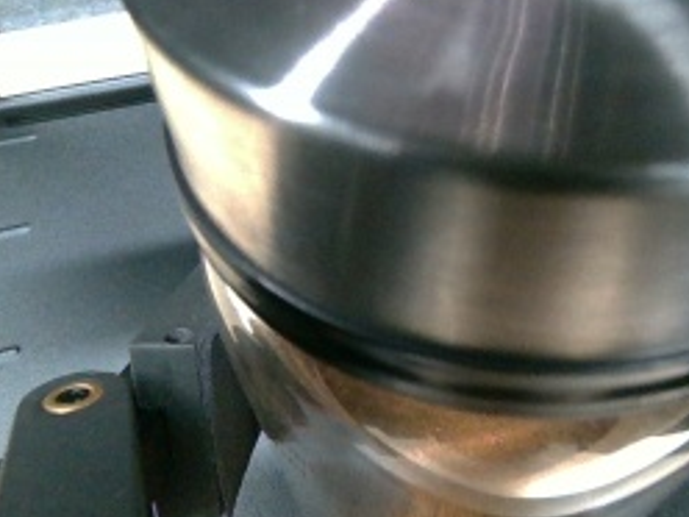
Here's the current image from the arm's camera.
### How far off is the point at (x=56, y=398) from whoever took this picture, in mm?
About 73 mm

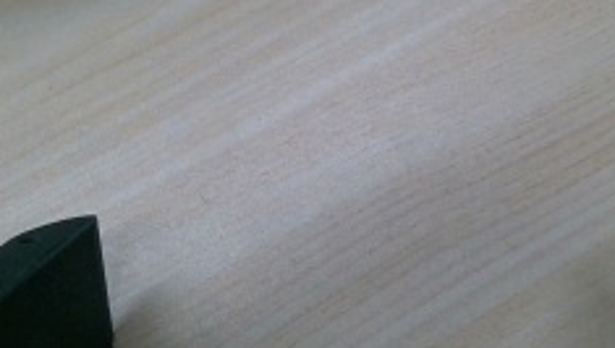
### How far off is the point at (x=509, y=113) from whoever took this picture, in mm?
About 182 mm

